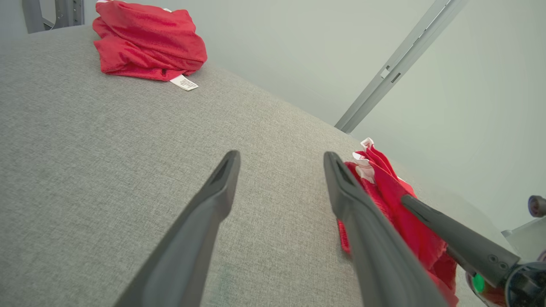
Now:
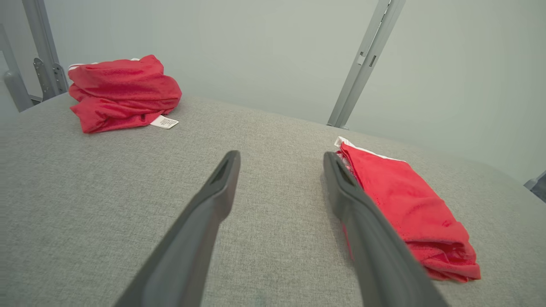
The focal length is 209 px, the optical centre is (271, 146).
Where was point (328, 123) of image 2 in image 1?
[335, 126]
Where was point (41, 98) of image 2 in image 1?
[53, 24]
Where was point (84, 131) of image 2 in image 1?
[102, 70]
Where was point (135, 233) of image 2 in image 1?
[140, 188]
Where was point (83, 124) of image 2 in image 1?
[103, 62]
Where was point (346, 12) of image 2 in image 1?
[386, 21]
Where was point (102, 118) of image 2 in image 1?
[124, 62]
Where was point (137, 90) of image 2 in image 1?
[166, 42]
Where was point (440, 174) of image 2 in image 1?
[433, 204]
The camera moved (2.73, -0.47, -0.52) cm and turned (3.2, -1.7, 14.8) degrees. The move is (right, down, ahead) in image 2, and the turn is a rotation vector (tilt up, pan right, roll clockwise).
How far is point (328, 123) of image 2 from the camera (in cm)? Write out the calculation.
Match in image 1: (335, 126)
Lens distortion: small
With the camera's turn undone = (335, 126) rotated by (-3.2, 1.7, -14.8) degrees = (336, 121)
Disparity in x = 336 - 328 = 8 px, too small to triangulate
Estimated depth ≈ 77.7 cm
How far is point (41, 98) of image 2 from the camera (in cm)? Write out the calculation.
Match in image 1: (53, 24)
Lens distortion: too large to triangulate
Estimated depth ≈ 68.5 cm
